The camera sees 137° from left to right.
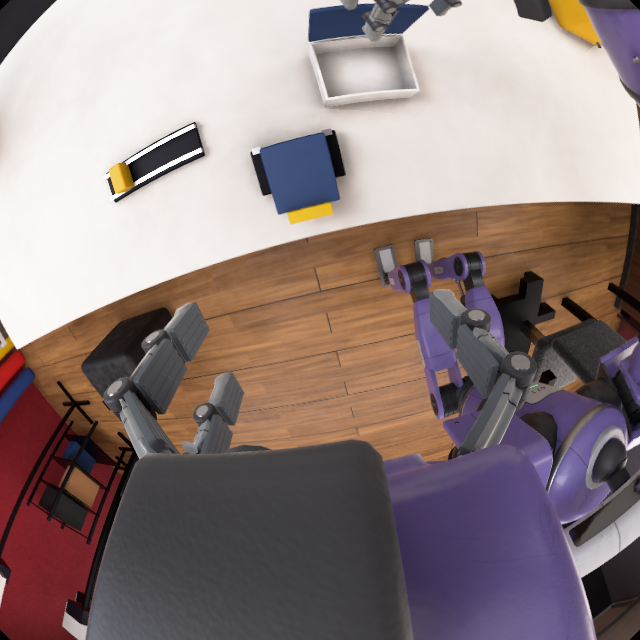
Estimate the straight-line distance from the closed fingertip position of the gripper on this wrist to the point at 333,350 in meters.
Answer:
1.403

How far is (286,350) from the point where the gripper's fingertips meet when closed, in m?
1.406

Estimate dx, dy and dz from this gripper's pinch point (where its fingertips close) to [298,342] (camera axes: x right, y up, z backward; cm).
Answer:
(-12.3, -12.1, -135.5)

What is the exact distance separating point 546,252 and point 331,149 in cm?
166.0

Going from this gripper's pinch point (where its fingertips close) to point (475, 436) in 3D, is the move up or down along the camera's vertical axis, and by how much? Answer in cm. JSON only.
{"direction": "down", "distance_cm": 2.9}

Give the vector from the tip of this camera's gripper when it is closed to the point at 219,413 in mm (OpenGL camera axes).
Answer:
(-63, -51, 4)

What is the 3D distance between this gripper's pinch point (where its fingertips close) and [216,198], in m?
0.389

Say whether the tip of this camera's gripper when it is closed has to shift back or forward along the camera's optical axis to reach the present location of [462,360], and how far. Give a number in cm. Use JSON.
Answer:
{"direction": "back", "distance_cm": 4.1}

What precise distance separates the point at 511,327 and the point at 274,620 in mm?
1780

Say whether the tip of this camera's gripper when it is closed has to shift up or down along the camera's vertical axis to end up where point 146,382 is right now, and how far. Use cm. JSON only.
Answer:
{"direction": "down", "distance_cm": 1.9}

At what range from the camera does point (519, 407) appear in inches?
3.33

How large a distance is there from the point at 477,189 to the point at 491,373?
48.3 cm

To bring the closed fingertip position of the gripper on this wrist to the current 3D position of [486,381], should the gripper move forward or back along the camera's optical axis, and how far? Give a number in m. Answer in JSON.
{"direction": "back", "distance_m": 0.063}

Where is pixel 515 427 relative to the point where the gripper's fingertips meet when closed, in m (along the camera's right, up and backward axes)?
(0.262, -0.139, -0.120)

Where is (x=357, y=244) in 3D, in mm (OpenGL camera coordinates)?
(178, 357, -1229)

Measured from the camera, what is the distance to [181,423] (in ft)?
6.284

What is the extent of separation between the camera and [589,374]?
64.6 cm

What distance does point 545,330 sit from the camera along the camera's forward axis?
154.0 centimetres

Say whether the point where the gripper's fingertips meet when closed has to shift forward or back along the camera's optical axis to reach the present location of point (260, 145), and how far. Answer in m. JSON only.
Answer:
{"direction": "forward", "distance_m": 0.220}

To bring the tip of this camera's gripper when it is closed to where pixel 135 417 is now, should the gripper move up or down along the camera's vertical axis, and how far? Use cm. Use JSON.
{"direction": "down", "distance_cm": 2.5}
